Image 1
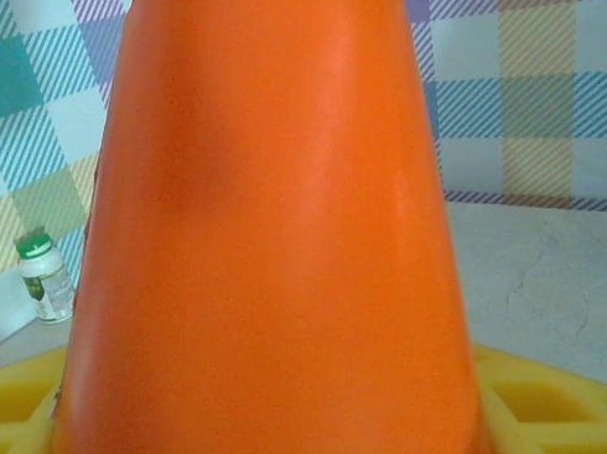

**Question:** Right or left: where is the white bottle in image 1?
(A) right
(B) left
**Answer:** B

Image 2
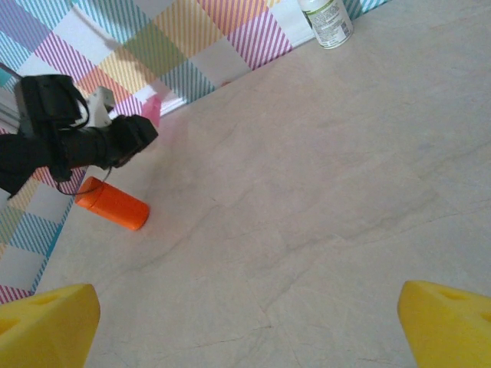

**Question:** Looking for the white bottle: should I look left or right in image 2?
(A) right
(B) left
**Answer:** A

